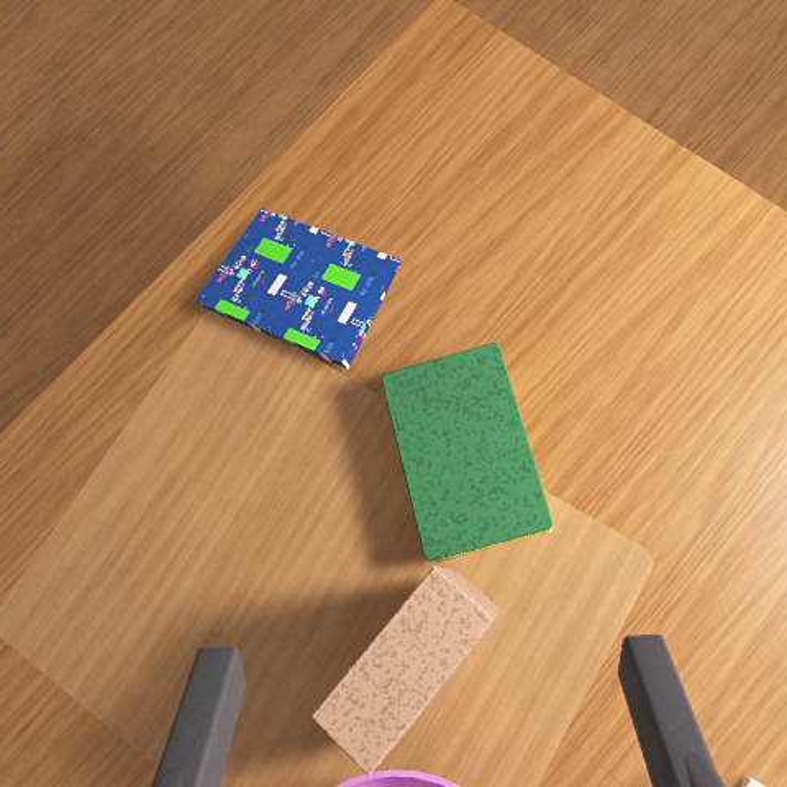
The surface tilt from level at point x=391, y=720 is 0°.
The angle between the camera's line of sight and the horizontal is 71°.
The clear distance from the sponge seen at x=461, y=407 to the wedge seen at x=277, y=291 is 3.2 cm.
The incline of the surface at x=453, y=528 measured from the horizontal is 0°.
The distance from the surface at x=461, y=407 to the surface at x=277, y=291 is 15.6 cm.
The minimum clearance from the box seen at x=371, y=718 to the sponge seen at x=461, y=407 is 0.8 cm.
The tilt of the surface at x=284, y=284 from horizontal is 10°.
